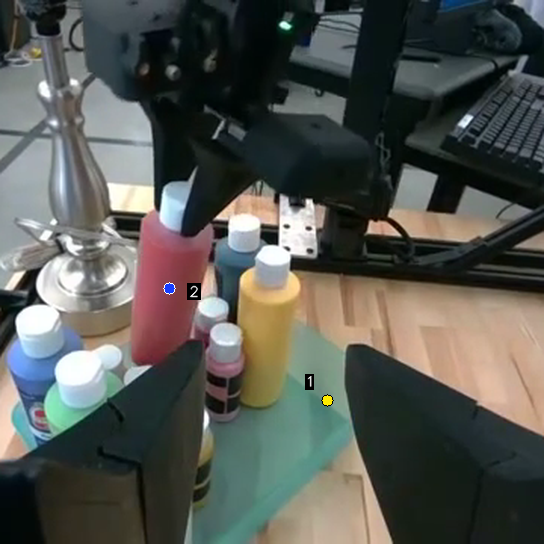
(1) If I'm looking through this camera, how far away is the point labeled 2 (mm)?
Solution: 346
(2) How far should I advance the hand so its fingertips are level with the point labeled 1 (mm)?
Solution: 314
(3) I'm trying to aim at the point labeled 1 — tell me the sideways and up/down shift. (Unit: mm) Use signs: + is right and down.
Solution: [+81, +221]
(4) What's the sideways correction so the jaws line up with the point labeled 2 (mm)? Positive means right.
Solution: -55
